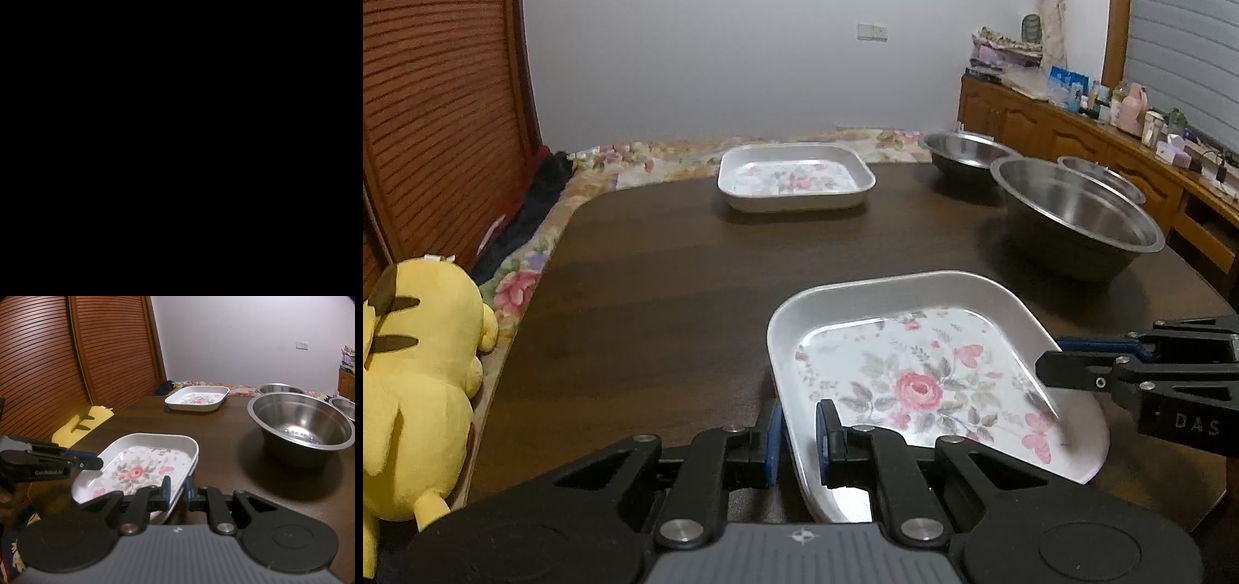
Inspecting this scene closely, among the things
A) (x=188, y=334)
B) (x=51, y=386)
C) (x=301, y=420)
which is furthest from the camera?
(x=188, y=334)

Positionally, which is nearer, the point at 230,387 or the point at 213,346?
the point at 230,387

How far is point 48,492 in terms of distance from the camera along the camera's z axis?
0.660ft

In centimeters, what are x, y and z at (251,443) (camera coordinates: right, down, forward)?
(11.1, 0.4, 23.2)

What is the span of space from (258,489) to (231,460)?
0.060 metres

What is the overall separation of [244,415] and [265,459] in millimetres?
138

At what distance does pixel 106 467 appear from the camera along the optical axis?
20.3 cm

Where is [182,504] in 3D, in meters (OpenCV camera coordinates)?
(0.003, 0.061, 0.151)

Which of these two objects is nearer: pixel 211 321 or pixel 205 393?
pixel 205 393

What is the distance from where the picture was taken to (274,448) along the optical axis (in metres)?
0.179

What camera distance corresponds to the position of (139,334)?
1.054 meters

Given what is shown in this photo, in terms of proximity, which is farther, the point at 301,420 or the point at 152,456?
the point at 301,420

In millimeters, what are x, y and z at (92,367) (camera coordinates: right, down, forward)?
(-493, -421, 771)

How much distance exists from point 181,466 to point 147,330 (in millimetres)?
1357

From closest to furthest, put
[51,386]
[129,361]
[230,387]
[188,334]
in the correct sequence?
[51,386], [129,361], [230,387], [188,334]

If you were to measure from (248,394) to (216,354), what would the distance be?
1048 millimetres

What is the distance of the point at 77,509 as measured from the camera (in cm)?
6.1

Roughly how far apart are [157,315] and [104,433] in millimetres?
2324

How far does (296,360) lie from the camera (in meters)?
1.428

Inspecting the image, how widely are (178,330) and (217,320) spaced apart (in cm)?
56.3

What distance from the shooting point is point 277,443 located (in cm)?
16.3

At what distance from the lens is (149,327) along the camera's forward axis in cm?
110.7

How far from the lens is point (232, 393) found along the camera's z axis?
3.937 feet
